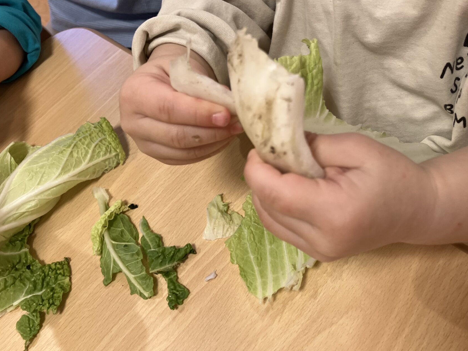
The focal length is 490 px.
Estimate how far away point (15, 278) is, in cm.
30.4
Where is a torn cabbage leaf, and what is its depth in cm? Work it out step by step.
Position in the image: (329, 120)
Edge pixels: (276, 60), (421, 162)
Size in the image = √((421 − 276)² + (162 − 60)²) = 177 px
Real size ≈ 10.0 cm
Distance from the camera = focal length × real size ÷ size in the image = 490 × 10.0 ÷ 177 = 27.7 cm
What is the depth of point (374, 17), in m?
0.268
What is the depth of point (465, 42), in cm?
25.6
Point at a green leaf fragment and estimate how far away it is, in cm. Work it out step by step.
Position in the image: (120, 247)
Edge pixels: (97, 188), (144, 298)
Size in the image = √((144 − 97)² + (298 − 188)²) = 120 px
Real size ≈ 7.2 cm
Distance from the camera = focal length × real size ÷ size in the image = 490 × 7.2 ÷ 120 = 29.4 cm
